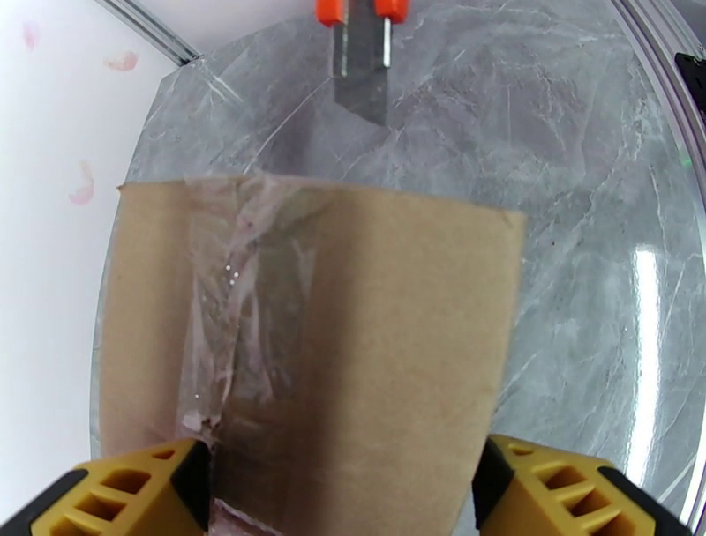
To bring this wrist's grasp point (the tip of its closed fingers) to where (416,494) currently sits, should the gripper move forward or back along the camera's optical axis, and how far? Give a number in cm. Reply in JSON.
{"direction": "back", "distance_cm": 2.5}

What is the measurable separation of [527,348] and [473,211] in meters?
0.195

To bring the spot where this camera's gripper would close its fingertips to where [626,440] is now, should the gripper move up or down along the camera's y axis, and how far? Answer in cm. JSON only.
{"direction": "down", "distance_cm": 6.6}

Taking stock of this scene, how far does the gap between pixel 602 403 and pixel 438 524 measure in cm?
20.4

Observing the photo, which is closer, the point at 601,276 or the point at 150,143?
the point at 601,276

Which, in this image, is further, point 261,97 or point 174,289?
point 261,97

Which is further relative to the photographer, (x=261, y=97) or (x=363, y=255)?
(x=261, y=97)

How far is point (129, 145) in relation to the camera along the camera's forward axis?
493 millimetres

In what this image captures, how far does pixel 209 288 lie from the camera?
0.300 feet

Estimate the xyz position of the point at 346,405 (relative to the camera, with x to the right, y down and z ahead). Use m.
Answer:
(0.000, 0.026, 0.072)

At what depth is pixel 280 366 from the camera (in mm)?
81

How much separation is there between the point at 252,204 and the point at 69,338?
1.611ft

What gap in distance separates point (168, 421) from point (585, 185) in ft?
0.960

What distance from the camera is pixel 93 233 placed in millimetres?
446

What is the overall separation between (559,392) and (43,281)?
57.7 centimetres

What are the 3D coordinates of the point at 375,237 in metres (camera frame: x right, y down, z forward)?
(0.006, -0.008, 0.074)

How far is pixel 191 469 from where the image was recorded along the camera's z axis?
75 millimetres

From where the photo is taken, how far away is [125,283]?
0.102 m

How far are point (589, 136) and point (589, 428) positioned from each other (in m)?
0.223

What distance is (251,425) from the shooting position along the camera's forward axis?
3.23 inches

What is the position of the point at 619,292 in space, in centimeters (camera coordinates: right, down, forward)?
(19.3, 1.2, 20.3)

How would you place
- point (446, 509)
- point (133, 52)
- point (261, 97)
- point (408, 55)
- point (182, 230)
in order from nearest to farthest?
point (446, 509)
point (182, 230)
point (408, 55)
point (261, 97)
point (133, 52)

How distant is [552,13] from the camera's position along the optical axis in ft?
0.868

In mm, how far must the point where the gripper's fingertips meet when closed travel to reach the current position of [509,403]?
175

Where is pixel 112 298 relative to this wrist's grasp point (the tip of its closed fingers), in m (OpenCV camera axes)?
(-0.079, -0.041, 0.014)

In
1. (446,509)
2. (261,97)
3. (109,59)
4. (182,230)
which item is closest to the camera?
(446,509)

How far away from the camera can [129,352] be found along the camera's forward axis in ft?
0.332
